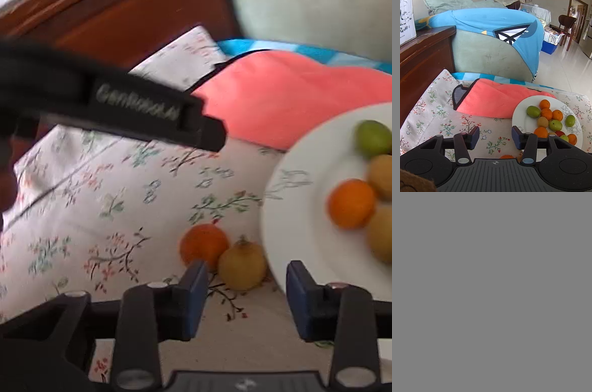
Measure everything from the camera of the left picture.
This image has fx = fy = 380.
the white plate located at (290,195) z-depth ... 25 centimetres.
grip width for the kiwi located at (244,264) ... 3 centimetres.
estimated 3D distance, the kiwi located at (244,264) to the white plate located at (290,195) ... 6 centimetres.
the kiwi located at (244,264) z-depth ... 21 centimetres.
